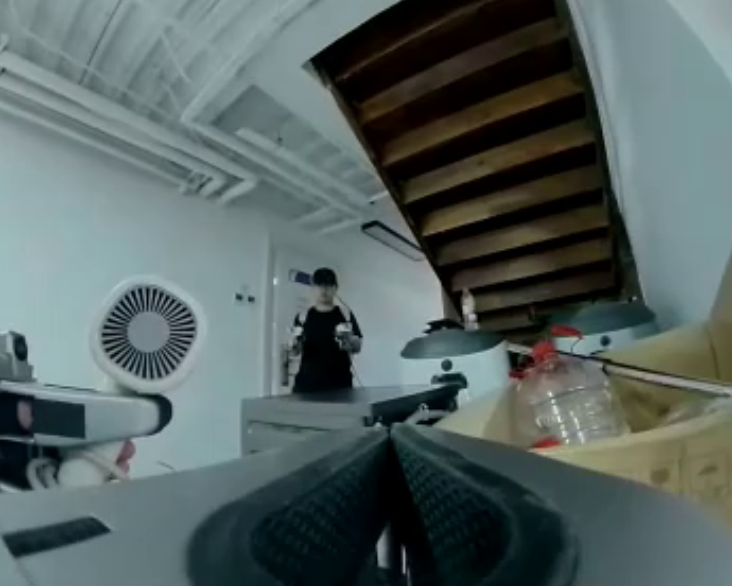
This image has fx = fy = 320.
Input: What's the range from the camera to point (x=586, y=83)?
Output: 1.12 meters
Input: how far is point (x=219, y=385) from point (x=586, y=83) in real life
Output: 2.87 meters
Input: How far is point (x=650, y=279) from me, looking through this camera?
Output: 1.52 meters
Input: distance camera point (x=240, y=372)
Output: 2.37 meters
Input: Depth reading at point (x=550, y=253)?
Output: 1.98 meters
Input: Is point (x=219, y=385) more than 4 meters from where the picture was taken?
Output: No
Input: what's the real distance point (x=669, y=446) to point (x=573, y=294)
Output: 2.10 meters
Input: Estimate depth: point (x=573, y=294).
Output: 2.03 meters
